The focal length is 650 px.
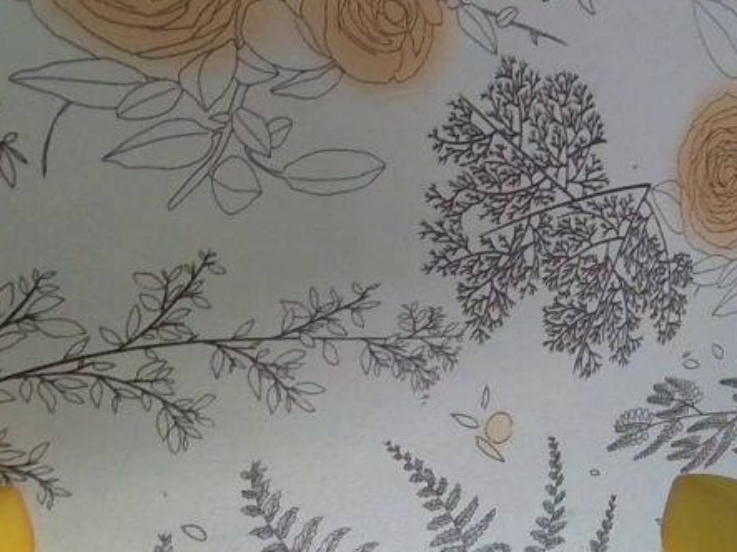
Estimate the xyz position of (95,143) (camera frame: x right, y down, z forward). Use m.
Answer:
(-0.043, -0.021, 0.100)

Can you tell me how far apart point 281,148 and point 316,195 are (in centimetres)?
1.1

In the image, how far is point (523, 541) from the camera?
0.152 metres

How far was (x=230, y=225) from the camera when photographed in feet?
0.367

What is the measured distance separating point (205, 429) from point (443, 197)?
2.52 inches

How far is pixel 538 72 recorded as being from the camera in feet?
0.454

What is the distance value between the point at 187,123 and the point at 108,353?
4.0cm

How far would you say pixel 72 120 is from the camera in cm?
9.8

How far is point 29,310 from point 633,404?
13.8 cm

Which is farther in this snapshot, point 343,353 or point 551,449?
point 551,449

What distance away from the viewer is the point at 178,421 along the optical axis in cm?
11.2

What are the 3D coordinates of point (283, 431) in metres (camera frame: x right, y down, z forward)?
(-0.016, 0.029, 0.121)

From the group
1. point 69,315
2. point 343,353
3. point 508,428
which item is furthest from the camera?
point 508,428

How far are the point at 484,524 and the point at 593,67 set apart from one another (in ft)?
0.342

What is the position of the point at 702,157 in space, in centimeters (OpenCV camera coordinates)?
(8.3, -2.9, 16.4)

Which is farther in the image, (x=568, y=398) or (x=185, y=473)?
(x=568, y=398)

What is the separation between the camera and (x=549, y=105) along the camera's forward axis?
5.54 inches

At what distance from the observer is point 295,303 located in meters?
0.119

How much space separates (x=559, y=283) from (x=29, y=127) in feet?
0.363

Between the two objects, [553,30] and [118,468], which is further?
[553,30]

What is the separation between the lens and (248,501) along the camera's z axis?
4.70 inches

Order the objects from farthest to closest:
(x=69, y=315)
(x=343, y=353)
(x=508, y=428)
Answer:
(x=508, y=428), (x=343, y=353), (x=69, y=315)

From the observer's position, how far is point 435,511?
139mm
